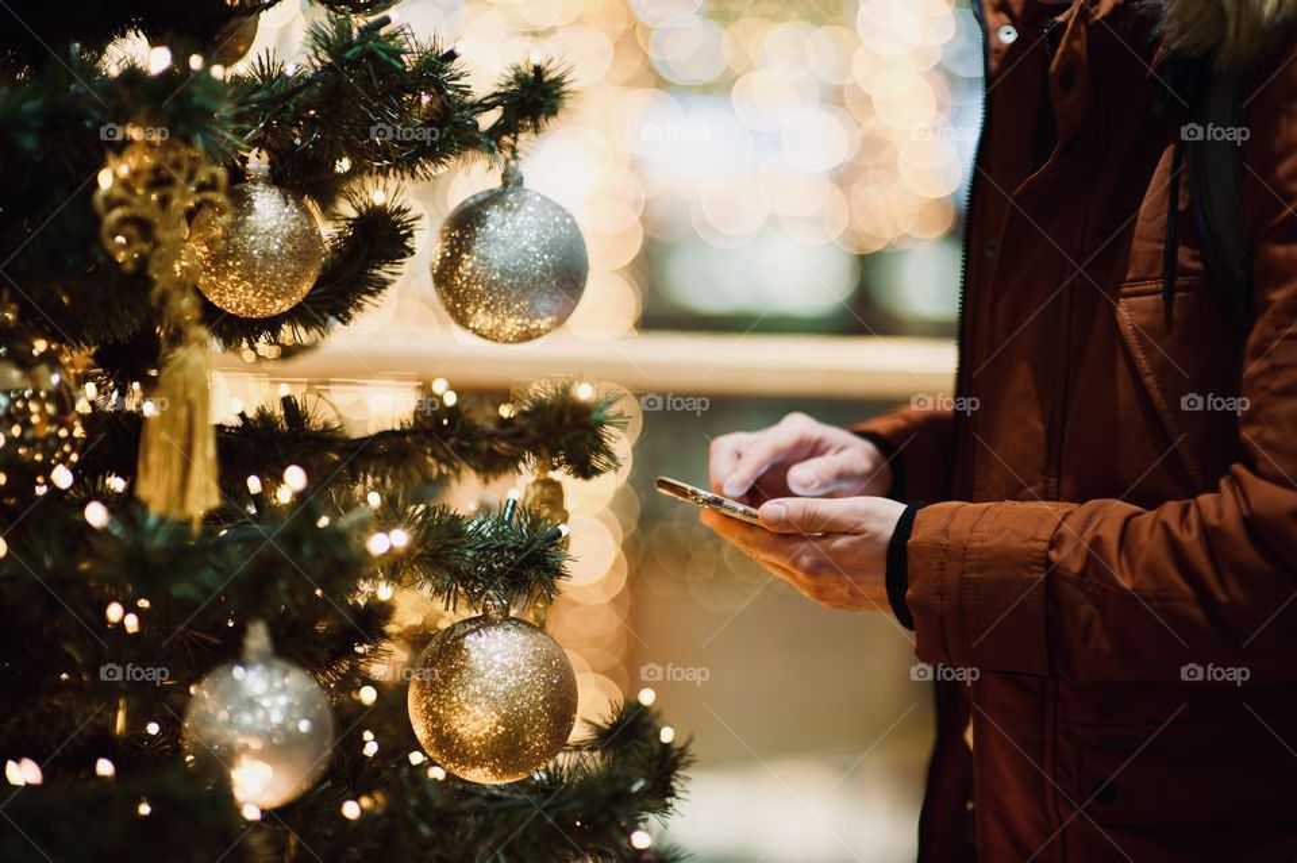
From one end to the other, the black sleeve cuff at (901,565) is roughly 0.076 m.
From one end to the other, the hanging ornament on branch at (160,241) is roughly 0.214 m.
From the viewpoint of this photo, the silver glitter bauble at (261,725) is 0.851 m away.
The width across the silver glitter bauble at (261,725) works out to 0.086 m.
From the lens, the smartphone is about 1.022 m away.
